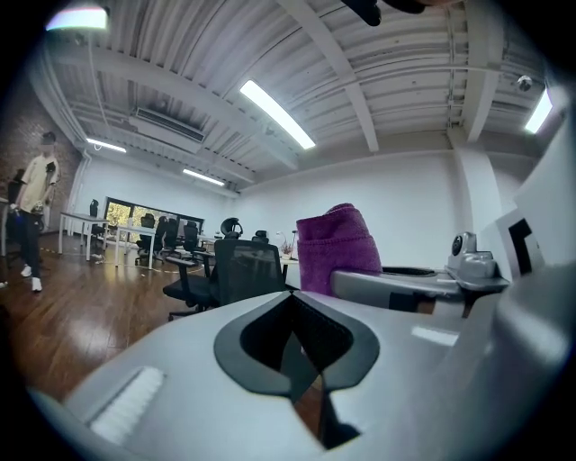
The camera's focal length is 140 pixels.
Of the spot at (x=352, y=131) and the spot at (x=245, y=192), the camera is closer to the spot at (x=352, y=131).
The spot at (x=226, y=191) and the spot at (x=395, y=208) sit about 487 cm from each other.
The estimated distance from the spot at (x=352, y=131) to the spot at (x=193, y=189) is 496 cm.
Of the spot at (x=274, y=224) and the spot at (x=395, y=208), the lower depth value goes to the spot at (x=395, y=208).
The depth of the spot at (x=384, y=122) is 154 cm.
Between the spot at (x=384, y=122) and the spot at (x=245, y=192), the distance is 427 cm.
